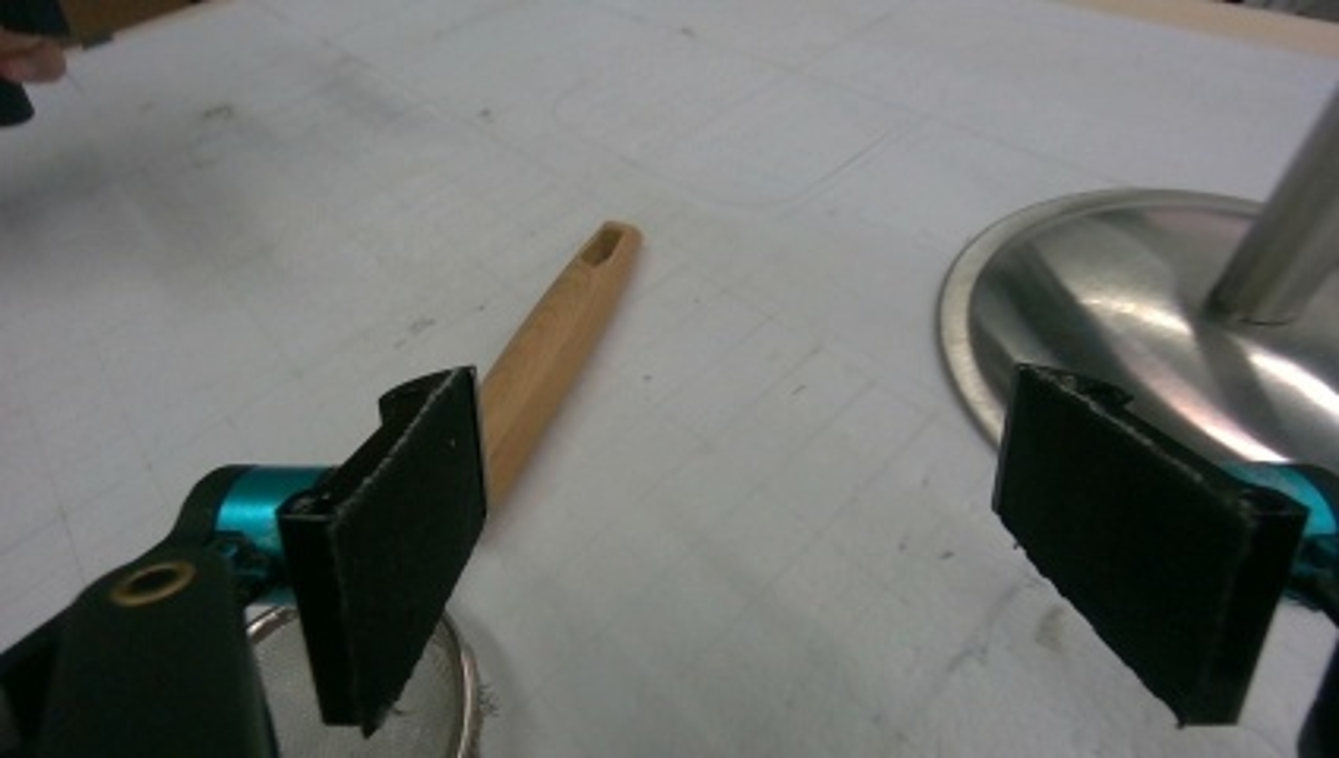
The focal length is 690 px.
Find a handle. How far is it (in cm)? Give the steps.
Location: (554, 358)
Edge pixels: (514, 337), (579, 375)
Size in the image = √((579 − 514)² + (375 − 337)²) = 75 px
True size ≈ 2.2 cm
Depth = focal length × true size / size in the image = 690 × 2.2 / 75 = 20.2 cm
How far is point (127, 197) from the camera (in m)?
0.315
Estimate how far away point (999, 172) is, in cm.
25.1
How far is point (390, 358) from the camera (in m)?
0.223
